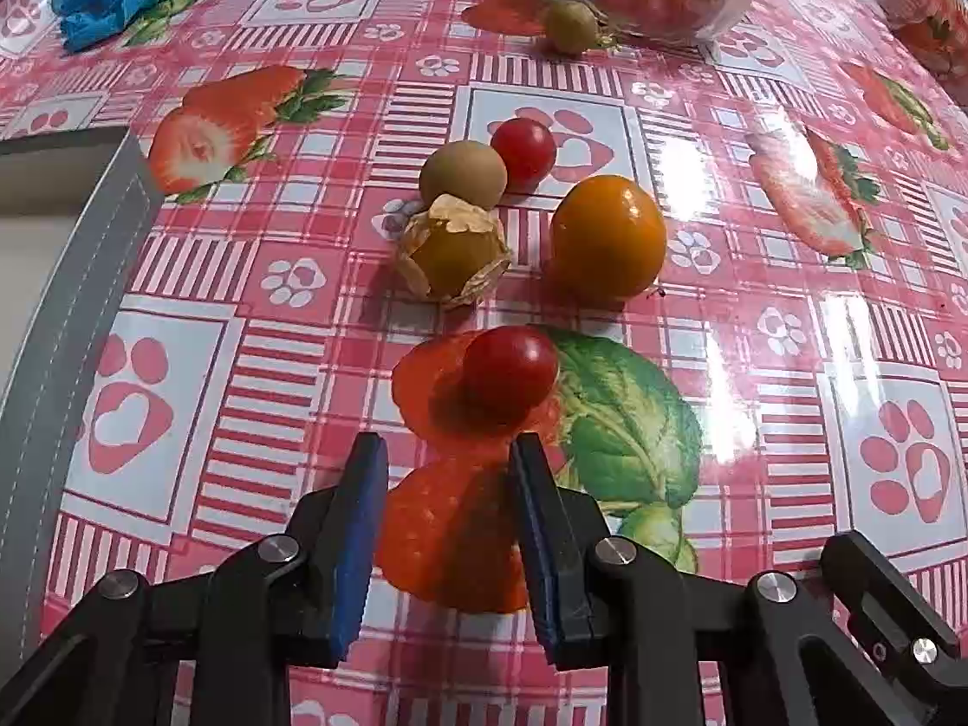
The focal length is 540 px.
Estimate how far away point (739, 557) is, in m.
0.114
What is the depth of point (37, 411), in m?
0.108
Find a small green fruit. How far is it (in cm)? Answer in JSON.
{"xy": [573, 25], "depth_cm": 21.4}
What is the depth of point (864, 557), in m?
0.093
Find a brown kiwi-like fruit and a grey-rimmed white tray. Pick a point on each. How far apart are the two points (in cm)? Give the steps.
Brown kiwi-like fruit: at (460, 171), depth ≈ 15.4 cm
Grey-rimmed white tray: at (42, 377), depth ≈ 11.1 cm
Offset in the image plane ≈ 12.5 cm
Depth offset = 15.4 - 11.1 = 4.3 cm
Straight-line distance = sqrt(offset in the image plane^2 + depth offset^2) = sqrt(12.5^2 + 4.3^2) = 13.2 cm
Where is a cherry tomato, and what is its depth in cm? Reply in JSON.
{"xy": [509, 370], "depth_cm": 12.7}
